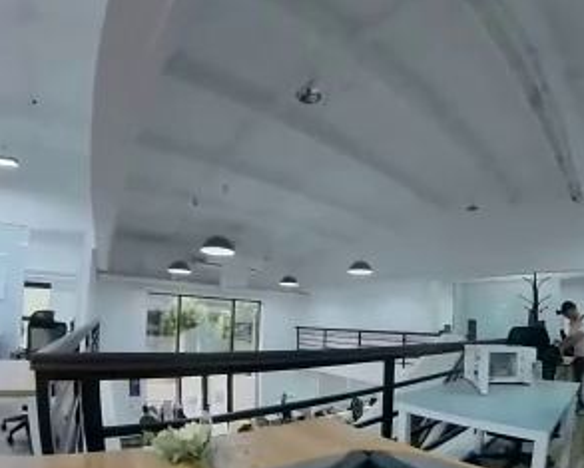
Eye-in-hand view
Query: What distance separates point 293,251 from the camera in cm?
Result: 727 cm.
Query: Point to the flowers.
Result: 186,445
